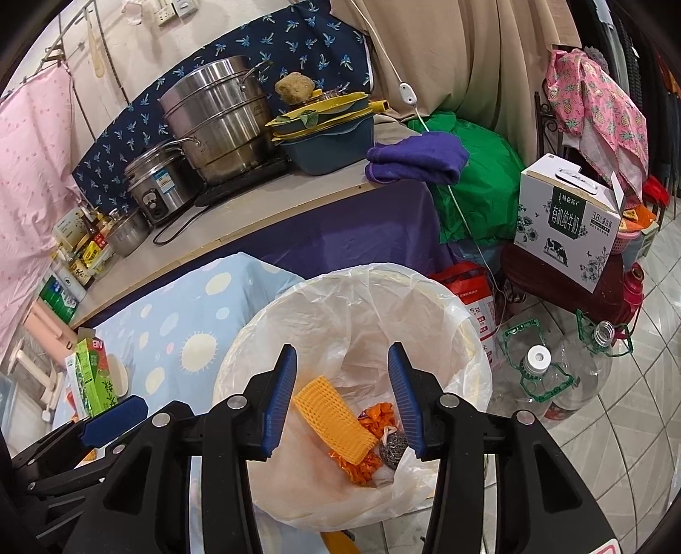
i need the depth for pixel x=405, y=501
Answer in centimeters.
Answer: 11.9 centimeters
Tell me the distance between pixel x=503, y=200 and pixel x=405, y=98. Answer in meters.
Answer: 0.335 meters
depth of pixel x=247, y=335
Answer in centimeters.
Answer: 27.7 centimeters
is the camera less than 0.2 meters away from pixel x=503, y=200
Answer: No
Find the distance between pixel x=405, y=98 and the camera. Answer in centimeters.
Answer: 49.4 centimeters
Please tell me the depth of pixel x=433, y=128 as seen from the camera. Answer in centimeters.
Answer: 64.7 centimeters
